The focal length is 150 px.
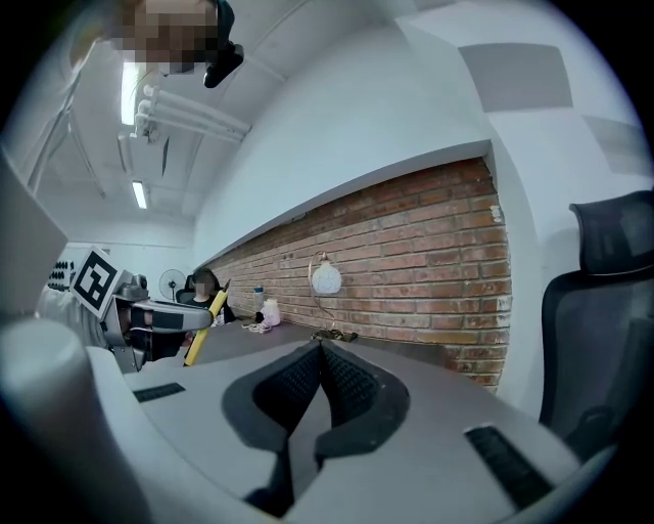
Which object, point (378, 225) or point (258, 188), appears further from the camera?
point (258, 188)

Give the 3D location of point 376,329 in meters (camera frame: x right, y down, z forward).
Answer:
(0.226, 0.285, 0.624)

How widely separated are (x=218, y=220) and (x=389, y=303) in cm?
215.7

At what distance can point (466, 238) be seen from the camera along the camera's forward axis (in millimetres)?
424

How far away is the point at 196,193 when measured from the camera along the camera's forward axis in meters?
2.73

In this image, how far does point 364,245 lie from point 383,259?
11.1cm

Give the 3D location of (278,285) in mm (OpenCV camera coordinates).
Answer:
(-332, 153, 1071)

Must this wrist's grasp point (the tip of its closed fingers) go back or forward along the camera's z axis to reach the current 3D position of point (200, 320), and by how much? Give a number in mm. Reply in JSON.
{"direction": "forward", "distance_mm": 57}

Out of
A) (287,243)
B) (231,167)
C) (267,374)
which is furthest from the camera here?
(231,167)

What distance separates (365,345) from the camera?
0.57m

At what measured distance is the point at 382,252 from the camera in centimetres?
62.5

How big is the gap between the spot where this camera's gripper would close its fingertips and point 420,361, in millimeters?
488

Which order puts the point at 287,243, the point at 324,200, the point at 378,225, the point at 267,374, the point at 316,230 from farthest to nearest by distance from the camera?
the point at 287,243
the point at 316,230
the point at 324,200
the point at 378,225
the point at 267,374

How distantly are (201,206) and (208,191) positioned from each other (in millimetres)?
676

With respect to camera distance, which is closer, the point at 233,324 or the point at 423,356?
the point at 423,356

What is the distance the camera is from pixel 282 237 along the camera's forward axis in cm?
106.0

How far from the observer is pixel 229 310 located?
3.969 feet

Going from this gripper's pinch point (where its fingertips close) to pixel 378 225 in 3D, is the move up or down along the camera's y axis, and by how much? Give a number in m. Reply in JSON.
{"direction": "up", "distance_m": 0.218}

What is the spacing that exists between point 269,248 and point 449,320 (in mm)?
1183

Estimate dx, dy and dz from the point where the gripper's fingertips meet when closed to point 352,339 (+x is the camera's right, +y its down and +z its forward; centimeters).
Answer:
(12.7, 28.0, 52.8)

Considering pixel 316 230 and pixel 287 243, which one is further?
pixel 287 243

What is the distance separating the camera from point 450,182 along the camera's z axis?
44.8 centimetres

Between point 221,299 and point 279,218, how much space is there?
31.18 inches

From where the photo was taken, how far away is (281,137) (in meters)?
0.91

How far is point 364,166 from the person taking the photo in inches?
20.79

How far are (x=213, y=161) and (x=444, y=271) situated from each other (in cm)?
327.9

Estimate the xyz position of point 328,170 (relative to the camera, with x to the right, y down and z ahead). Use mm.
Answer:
(17, -425, 638)
